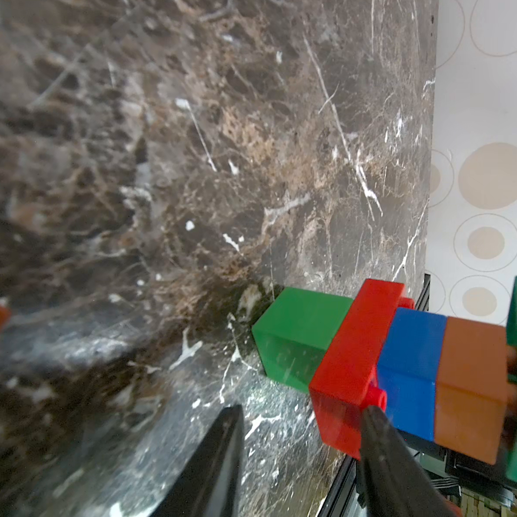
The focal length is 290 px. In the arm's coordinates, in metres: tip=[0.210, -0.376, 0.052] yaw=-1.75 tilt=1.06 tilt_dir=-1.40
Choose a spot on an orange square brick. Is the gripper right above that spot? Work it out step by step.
Orange square brick: at (469, 414)
Spot straight below the gripper: (210, 382)
Offset right in the image ≈ 0.026 m
Offset up in the image ≈ 0.004 m
Image right, in the arm's axes = (cos(yaw), sin(yaw)) = (cos(-1.75), sin(-1.75)) = (-0.178, -0.984)
Image up, in the arm's axes = (-sin(yaw), cos(yaw)) = (0.984, -0.178)
Move = offset right * image right + offset up * image up = 0.026 * (-0.178, -0.984) + 0.004 * (0.984, -0.178) = (-0.001, -0.026) m
Goal = tip + move = (0.210, -0.376) + (-0.001, -0.026) = (0.209, -0.402) m
Length of the move = sqrt((-0.001)^2 + (-0.026)^2) = 0.026 m
Lined up (within 0.02 m)? 0.026 >= 0.02, so no
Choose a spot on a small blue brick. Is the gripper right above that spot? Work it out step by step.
Small blue brick: at (409, 358)
Spot straight below the gripper: (210, 382)
Offset right in the image ≈ 0.029 m
Offset up in the image ≈ 0.015 m
Image right, in the arm's axes = (cos(yaw), sin(yaw)) = (cos(-1.75), sin(-1.75)) = (-0.178, -0.984)
Image up, in the arm's axes = (-sin(yaw), cos(yaw)) = (0.984, -0.178)
Move = offset right * image right + offset up * image up = 0.029 * (-0.178, -0.984) + 0.015 * (0.984, -0.178) = (0.010, -0.031) m
Goal = tip + move = (0.210, -0.376) + (0.010, -0.031) = (0.220, -0.407) m
Length of the move = sqrt(0.010^2 + (-0.031)^2) = 0.033 m
Lined up (within 0.02 m)? 0.033 >= 0.02, so no
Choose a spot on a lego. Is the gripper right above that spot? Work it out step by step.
Lego: at (293, 331)
Spot straight below the gripper: (210, 382)
Offset right in the image ≈ 0.029 m
Offset up in the image ≈ 0.014 m
Image right, in the arm's axes = (cos(yaw), sin(yaw)) = (cos(-1.75), sin(-1.75)) = (-0.178, -0.984)
Image up, in the arm's axes = (-sin(yaw), cos(yaw)) = (0.984, -0.178)
Move = offset right * image right + offset up * image up = 0.029 * (-0.178, -0.984) + 0.014 * (0.984, -0.178) = (0.009, -0.031) m
Goal = tip + move = (0.210, -0.376) + (0.009, -0.031) = (0.219, -0.407) m
Length of the move = sqrt(0.009^2 + (-0.031)^2) = 0.032 m
Lined up (within 0.02 m)? 0.032 >= 0.02, so no
